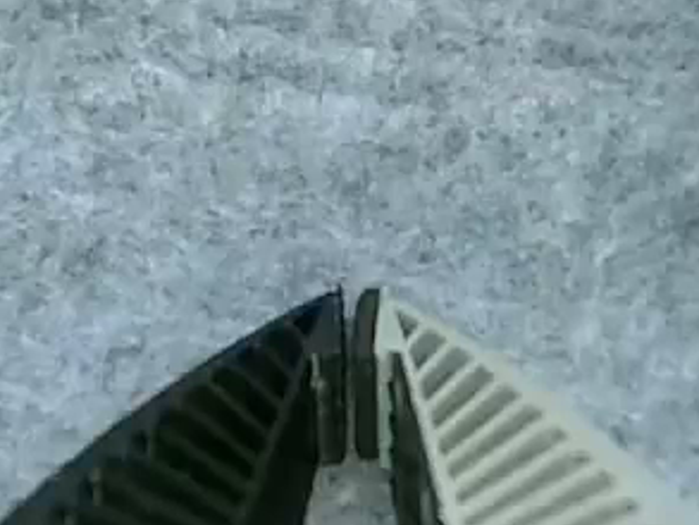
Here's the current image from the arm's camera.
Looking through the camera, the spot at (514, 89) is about 11.1 centimetres away.
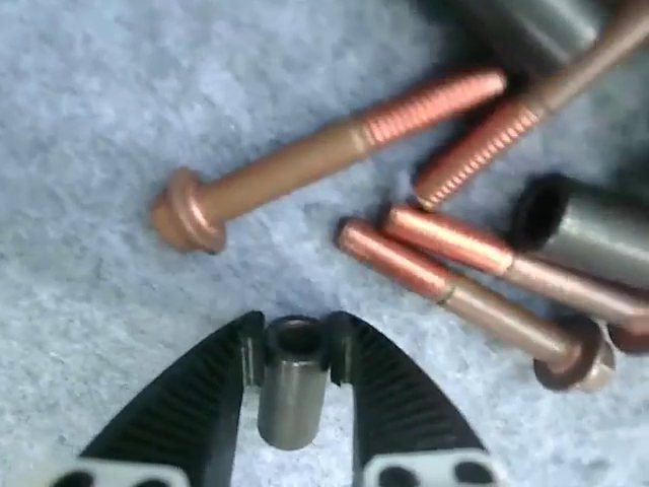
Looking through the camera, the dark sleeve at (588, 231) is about 10.3 centimetres away.
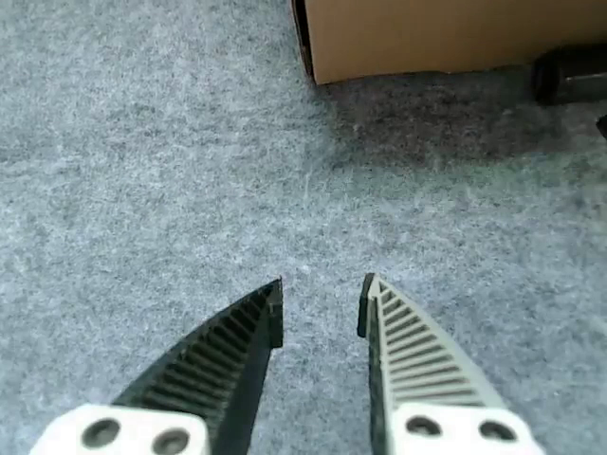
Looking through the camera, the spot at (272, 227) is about 15.1 centimetres away.
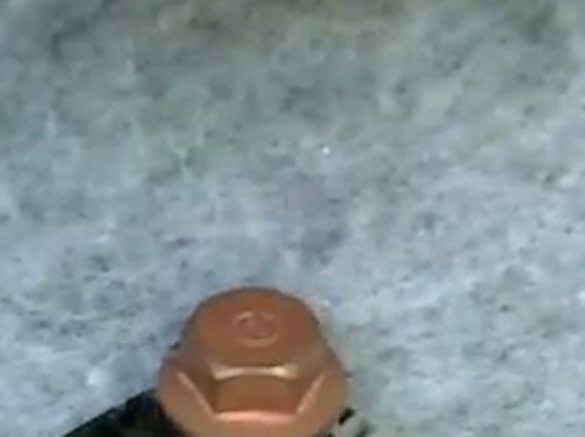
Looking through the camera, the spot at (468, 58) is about 8.5 centimetres away.
